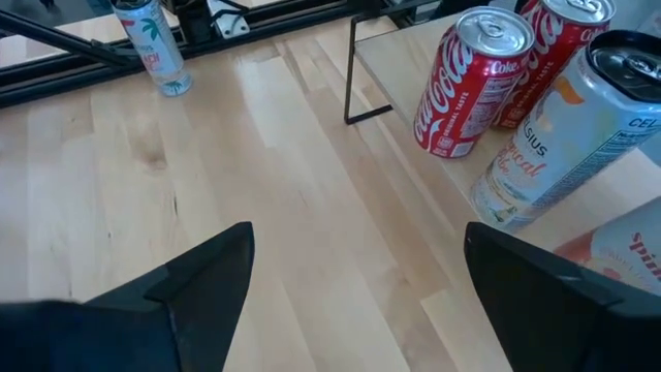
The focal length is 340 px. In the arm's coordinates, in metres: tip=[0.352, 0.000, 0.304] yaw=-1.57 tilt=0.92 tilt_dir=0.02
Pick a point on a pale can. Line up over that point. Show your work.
Pale can: at (593, 118)
Going straight down, the gripper lands at: (347, 352)
Gap right in the image ≈ 0.129 m
Gap up in the image ≈ 0.083 m
Image right, in the arm's axes = (cos(yaw), sin(yaw)) = (cos(-1.57), sin(-1.57)) = (0.001, -1.000)
Image up, in the arm's axes = (-sin(yaw), cos(yaw)) = (1.000, 0.001)
Move = gap right * image right + gap up * image up = 0.129 * (0.001, -1.000) + 0.083 * (1.000, 0.001) = (0.083, -0.129) m
Target = tip + move = (0.352, 0.000) + (0.083, -0.129) = (0.435, -0.129) m
Length of the move = sqrt(0.083^2 + (-0.129)^2) = 0.153 m
Already lined up (within 0.02 m)? 0.153 >= 0.02, so no
